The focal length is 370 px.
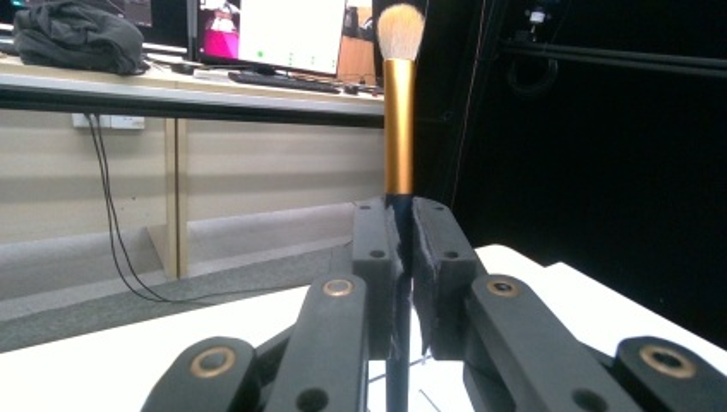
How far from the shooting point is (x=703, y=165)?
0.934 metres

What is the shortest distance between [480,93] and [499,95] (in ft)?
0.368

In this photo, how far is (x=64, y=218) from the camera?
110.3cm

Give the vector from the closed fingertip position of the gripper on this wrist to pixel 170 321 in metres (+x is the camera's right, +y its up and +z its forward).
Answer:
(-0.188, -0.100, 0.228)

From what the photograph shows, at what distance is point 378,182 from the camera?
1.906m

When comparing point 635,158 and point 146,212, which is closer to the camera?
point 635,158

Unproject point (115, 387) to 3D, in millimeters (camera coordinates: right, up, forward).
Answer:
(-183, -133, 272)

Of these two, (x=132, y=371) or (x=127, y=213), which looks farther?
(x=127, y=213)

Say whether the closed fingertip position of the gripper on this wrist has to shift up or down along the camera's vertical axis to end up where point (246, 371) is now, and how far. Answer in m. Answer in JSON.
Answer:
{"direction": "down", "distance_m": 0.017}

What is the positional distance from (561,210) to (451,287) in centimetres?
135.1

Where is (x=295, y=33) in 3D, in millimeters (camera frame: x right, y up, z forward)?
(-297, 749, 1610)

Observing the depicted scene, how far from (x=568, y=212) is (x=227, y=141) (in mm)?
1213

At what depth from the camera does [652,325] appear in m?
0.438

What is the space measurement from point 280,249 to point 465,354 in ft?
5.815

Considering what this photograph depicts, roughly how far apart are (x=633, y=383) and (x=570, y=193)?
1.343 m

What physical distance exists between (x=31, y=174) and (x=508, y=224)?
155.0cm

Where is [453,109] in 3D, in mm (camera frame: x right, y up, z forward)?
(330, 358, 1373)

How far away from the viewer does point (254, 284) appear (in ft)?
5.048

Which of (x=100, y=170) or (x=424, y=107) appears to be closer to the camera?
(x=100, y=170)

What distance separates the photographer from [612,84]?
1.102m

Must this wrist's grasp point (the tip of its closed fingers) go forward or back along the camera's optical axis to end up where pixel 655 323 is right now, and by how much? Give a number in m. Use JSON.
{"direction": "forward", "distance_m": 0.331}

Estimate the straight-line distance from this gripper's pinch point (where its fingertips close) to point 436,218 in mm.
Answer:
21

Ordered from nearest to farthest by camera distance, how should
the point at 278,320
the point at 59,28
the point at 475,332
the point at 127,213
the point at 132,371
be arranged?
the point at 475,332 → the point at 132,371 → the point at 278,320 → the point at 59,28 → the point at 127,213

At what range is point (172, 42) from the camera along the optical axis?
4.571ft

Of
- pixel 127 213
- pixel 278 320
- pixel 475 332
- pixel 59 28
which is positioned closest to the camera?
pixel 475 332

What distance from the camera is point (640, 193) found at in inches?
41.54

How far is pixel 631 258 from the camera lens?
109.1 centimetres
